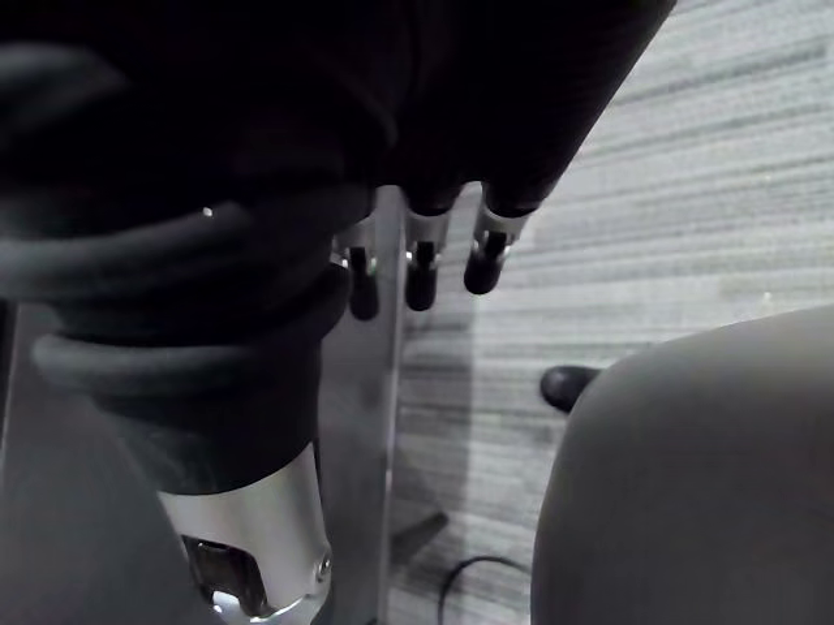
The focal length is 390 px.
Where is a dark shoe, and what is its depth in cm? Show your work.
Pixel: (563, 383)
Edge pixels: (548, 403), (576, 366)
Size in pixels = sqrt((576 - 548)^2 + (403 - 366)^2) = 46 px
Actual size: about 6.7 cm
Distance from the camera = focal length * actual size / size in pixels = 390 * 6.7 / 46 = 56.8 cm
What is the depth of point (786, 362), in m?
0.138
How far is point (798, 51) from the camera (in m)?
0.461
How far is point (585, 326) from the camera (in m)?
0.566
